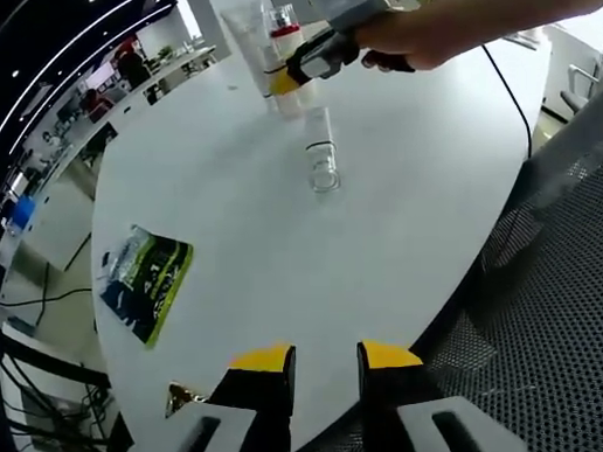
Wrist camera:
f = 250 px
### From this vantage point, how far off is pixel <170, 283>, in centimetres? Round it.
Approximately 22cm.

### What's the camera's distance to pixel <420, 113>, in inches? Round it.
Its depth is about 11in.

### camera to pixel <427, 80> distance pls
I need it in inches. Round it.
It's roughly 13in from the lens.

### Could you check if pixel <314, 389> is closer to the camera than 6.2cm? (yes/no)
no

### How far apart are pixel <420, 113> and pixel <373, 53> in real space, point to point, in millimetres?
Just about 100mm.

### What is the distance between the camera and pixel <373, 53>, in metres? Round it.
Roughly 0.23m from the viewpoint.

